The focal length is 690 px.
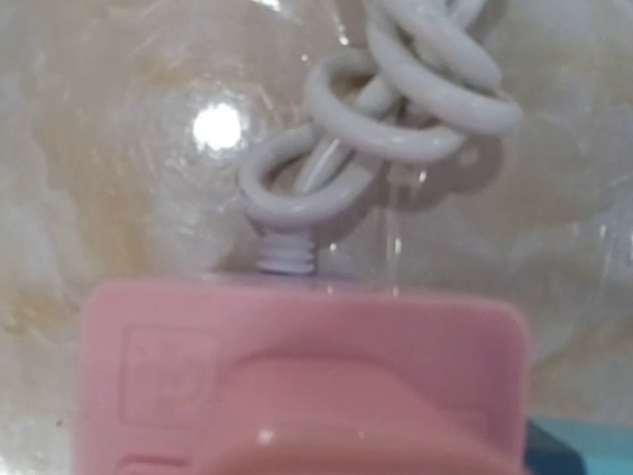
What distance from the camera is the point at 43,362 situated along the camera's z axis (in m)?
0.17

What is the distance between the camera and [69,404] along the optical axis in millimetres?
172

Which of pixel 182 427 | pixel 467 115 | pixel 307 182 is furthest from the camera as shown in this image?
pixel 307 182

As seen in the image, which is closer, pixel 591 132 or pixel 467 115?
pixel 467 115

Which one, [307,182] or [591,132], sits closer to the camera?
[307,182]

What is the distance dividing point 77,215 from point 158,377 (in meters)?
0.10

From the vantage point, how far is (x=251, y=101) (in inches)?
7.03

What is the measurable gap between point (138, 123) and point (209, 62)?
25 millimetres

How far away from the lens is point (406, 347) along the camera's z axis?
0.09 m

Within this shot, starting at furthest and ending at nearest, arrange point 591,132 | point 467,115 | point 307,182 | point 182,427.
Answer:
point 591,132
point 307,182
point 467,115
point 182,427

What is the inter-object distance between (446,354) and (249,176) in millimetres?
96

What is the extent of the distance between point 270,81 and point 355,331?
0.11 meters

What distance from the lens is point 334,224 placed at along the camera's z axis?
17.8 centimetres

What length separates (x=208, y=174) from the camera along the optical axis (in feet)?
0.58

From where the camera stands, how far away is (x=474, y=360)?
0.09 metres

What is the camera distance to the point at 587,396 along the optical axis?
17.9 cm

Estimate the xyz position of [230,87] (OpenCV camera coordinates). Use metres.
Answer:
(-0.023, -0.040, 0.178)

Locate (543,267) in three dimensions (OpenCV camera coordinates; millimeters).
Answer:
(60, 8, 180)

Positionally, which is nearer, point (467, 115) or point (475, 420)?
point (475, 420)

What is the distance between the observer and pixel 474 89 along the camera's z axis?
0.471ft

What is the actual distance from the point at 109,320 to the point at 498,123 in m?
0.09

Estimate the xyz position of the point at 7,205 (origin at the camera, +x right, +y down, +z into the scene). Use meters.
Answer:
(-0.083, -0.008, 0.174)
